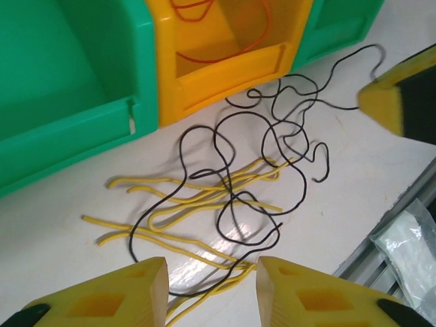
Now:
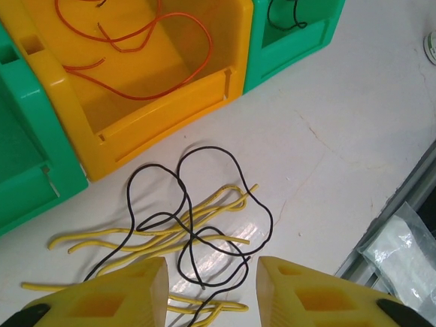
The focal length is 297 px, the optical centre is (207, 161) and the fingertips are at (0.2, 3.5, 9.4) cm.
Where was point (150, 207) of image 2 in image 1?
[197, 164]
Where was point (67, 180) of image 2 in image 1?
[144, 118]
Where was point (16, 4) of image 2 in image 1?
out of view
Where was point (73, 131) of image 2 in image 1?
[163, 70]
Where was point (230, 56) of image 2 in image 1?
[286, 33]
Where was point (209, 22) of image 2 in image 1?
out of view
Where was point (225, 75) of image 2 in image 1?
[279, 50]
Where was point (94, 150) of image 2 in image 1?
[172, 94]
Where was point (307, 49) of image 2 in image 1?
[344, 41]
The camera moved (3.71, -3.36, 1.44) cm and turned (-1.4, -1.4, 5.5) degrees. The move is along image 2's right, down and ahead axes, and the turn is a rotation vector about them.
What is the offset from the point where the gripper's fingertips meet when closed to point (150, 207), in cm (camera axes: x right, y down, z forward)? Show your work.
Match in image 1: (197, 164)
Lens distortion: small
Corrected for the turn = (197, 164) rotated by (1.4, 1.4, -5.5) degrees = (204, 157)
Disparity in x = 204 - 150 = 54 px
Pixels from centre = 204 - 207 = -3 px
Depth = (focal length * move right - pixels from centre * move ahead) / disparity = (297 * 3.71 - (-3) * 1.44) / 54 = (1101.87 - (-4.32)) / 54 = 1106.19 / 54 = 20.5 cm
Right of the camera = (x - centre x) * depth / focal length = (150 - 207) * 20.5 / 297 = -3.9 cm
Down from the camera = (y - centre y) * depth / focal length = (207 - 161) * 20.5 / 297 = 3.2 cm
Offset = (right, down, depth) - fingertips = (-3.9, 3.2, 20.5) - (0.2, 3.5, 9.4) = (-4.1, -0.3, 11.1) cm
Between the fingers? no
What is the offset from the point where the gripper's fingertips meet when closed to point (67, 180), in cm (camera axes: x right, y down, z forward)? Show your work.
Match in image 1: (144, 118)
Lens distortion: small
Corrected for the turn = (144, 118) rotated by (1.4, 1.4, -5.5) degrees = (147, 117)
Disparity in x = 147 - 67 = 80 px
Pixels from centre = 147 - 207 = -60 px
Depth = (focal length * move right - pixels from centre * move ahead) / disparity = (297 * 3.71 - (-60) * 1.44) / 80 = (1101.87 - (-86.4)) / 80 = 1188.27 / 80 = 14.9 cm
Right of the camera = (x - centre x) * depth / focal length = (67 - 207) * 14.9 / 297 = -7.0 cm
Down from the camera = (y - centre y) * depth / focal length = (180 - 161) * 14.9 / 297 = 1.0 cm
Offset = (right, down, depth) - fingertips = (-7.0, 1.0, 14.9) - (0.2, 3.5, 9.4) = (-7.2, -2.5, 5.5) cm
Between the fingers? no
